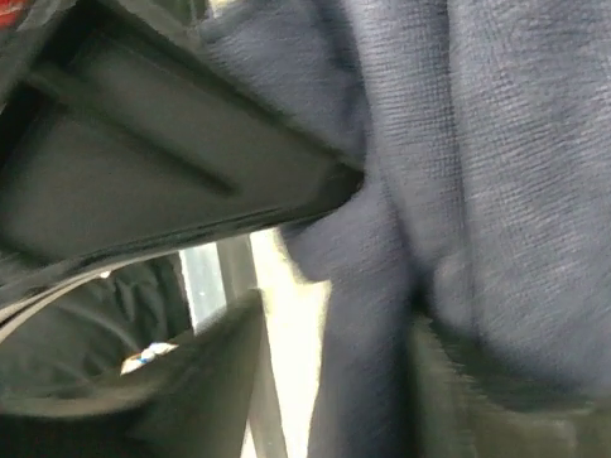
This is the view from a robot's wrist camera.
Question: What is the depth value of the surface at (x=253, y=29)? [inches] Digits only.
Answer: 5.2

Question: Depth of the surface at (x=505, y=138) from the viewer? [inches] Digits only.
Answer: 3.7

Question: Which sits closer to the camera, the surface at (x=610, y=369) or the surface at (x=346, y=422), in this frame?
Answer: surface at (x=610, y=369)

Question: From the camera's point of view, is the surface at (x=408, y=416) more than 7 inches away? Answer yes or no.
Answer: no

